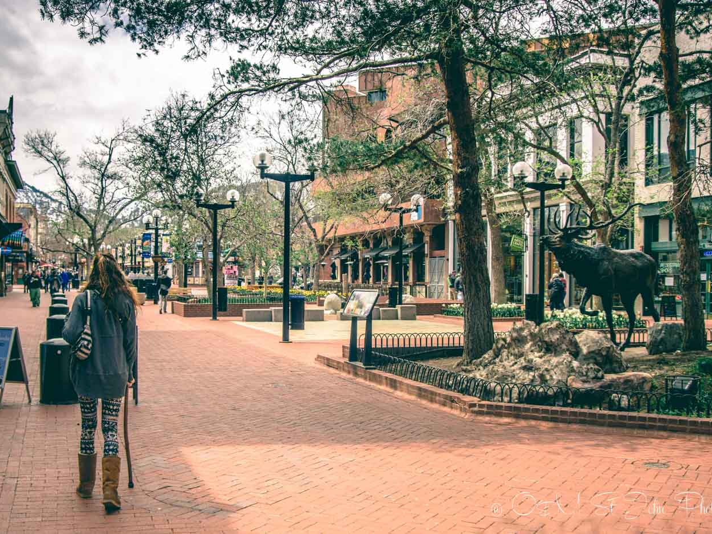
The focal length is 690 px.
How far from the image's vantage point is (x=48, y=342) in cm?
903

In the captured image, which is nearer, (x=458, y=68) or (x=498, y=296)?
(x=458, y=68)

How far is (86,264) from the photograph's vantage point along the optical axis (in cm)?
6347

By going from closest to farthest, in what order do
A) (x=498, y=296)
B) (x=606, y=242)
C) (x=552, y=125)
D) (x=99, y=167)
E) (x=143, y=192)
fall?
1. (x=552, y=125)
2. (x=606, y=242)
3. (x=498, y=296)
4. (x=143, y=192)
5. (x=99, y=167)

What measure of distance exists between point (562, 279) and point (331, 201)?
31.6 ft

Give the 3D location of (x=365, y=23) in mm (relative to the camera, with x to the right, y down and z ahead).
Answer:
(146, -3763, 10624)

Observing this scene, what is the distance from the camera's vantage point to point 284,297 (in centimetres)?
1782

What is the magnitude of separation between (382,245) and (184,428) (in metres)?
44.9

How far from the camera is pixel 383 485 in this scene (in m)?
5.79

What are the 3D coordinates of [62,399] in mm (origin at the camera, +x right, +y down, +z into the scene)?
(-3855, 1742, 9070)

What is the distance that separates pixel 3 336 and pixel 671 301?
2235cm

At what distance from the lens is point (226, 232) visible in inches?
1637

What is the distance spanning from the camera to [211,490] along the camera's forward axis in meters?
5.63

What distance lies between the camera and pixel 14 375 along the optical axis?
9210 millimetres

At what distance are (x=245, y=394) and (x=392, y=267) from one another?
40.8 m

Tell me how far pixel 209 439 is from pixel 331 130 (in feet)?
47.5

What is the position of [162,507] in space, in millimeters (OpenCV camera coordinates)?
(-1459, 1811, 5202)

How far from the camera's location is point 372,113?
2254 cm

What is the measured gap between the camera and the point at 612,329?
13365mm

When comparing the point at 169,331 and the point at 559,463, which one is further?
the point at 169,331

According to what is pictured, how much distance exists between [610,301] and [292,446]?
8306 millimetres

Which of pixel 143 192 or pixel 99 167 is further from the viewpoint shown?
pixel 99 167

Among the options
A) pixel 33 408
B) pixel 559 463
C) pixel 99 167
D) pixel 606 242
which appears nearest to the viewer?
pixel 559 463
